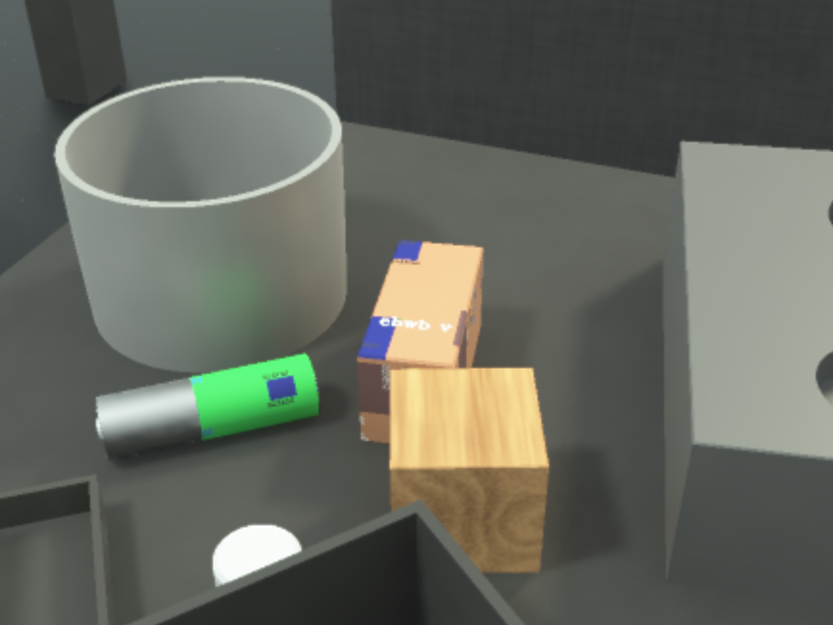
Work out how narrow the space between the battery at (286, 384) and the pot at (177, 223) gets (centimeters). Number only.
2
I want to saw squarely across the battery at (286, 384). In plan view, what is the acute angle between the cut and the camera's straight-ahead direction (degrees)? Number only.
19
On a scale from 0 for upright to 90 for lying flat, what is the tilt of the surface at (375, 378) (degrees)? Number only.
0
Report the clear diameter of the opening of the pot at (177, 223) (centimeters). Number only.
9
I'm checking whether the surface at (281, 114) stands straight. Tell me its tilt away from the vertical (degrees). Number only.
0
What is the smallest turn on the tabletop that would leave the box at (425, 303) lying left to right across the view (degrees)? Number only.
80
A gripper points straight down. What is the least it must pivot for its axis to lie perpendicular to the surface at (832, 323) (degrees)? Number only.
0
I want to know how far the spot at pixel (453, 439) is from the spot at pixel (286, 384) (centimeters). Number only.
8
